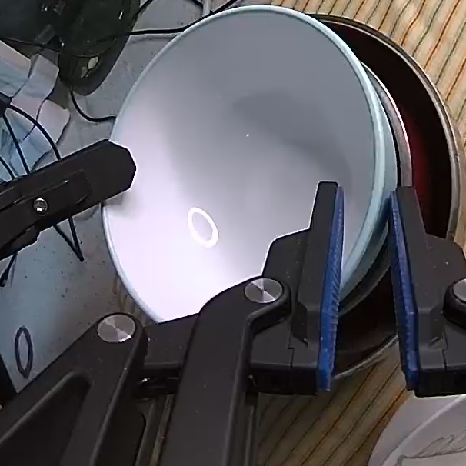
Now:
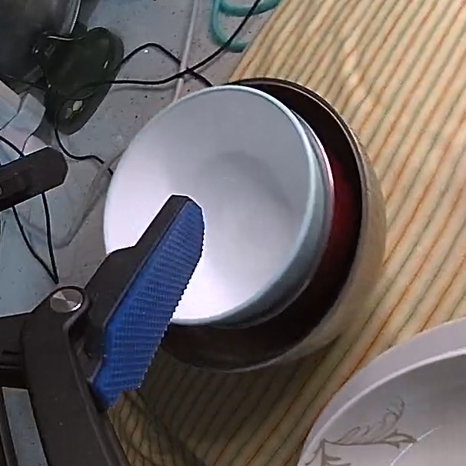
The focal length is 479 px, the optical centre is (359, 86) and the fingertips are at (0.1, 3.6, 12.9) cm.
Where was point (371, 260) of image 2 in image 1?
[460, 226]
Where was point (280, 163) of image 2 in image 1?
[331, 105]
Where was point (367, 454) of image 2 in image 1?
[449, 464]
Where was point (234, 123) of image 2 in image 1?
[264, 55]
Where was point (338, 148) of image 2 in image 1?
[406, 89]
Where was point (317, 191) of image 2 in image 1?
[387, 141]
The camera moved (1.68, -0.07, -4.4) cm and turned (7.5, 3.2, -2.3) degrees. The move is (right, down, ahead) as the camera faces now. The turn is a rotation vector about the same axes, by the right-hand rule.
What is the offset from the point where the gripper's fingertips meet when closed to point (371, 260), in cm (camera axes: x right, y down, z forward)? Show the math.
Same point in image 1: (460, 226)
Lens distortion: too large to triangulate
Depth by eye ≈ 17.9 cm
Right of the camera ≈ 0.5 cm
Down from the camera ≈ 6.9 cm
Offset = (right, down, depth) - fingertips = (0.5, 6.9, 17.9) - (0.1, 3.6, 12.9) = (0.4, 3.3, 5.0) cm
Between the fingers? no
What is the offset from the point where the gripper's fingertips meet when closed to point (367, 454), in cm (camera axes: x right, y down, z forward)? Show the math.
Same point in image 1: (449, 464)
Lens distortion: too large to triangulate
Depth by eye ≈ 15.8 cm
Right of the camera ≈ 0.4 cm
Down from the camera ≈ 15.7 cm
Offset = (right, down, depth) - fingertips = (0.4, 15.7, 15.8) - (0.1, 3.6, 12.9) = (0.3, 12.1, 2.9) cm
Between the fingers? no
